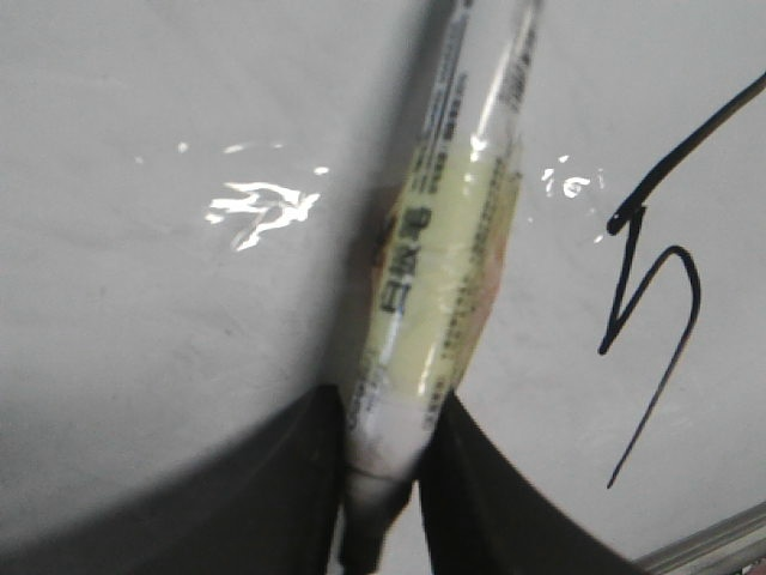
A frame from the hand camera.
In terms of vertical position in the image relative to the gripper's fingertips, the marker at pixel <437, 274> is further up.
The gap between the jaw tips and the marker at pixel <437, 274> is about 37 mm.
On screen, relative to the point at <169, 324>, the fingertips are lower.
